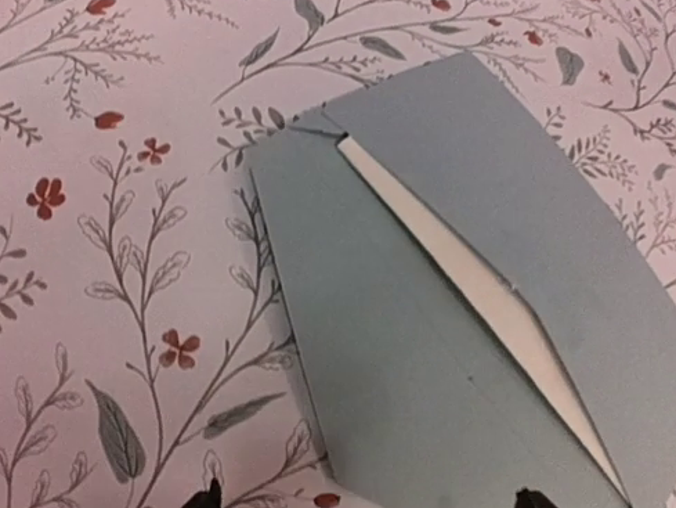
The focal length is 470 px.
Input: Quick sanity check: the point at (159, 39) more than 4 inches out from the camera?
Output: Yes.
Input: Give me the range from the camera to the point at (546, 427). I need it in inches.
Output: I'd estimate 6.2 inches.
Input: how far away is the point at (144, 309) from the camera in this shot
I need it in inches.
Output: About 5.9 inches.
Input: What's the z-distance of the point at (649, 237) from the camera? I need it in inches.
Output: It's 7.8 inches away.
